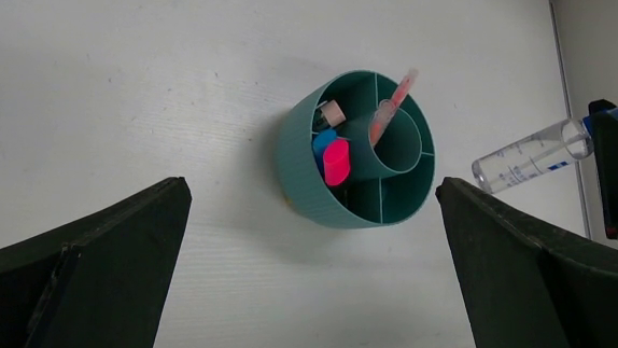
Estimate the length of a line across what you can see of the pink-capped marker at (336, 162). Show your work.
Physical size ≈ 3.6 cm
Edges: (335, 141), (338, 184)
Size in the image = √((338 − 335)² + (184 − 141)²) = 43 px
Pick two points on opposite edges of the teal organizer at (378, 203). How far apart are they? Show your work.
Physical size ≈ 16.0 cm
Edges: (275, 160), (431, 140)
Size in the image = √((431 − 275)² + (160 − 140)²) = 157 px
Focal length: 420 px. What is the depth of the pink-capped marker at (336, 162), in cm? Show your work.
Distance from the camera = focal length × physical size / size in the image = 420 × 3.6 / 43 = 35.2 cm
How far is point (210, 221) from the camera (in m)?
0.385
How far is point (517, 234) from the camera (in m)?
0.091
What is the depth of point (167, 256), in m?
0.131
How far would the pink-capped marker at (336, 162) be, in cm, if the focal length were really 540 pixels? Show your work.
Distance from the camera = focal length × physical size / size in the image = 540 × 3.6 / 43 = 45.2 cm
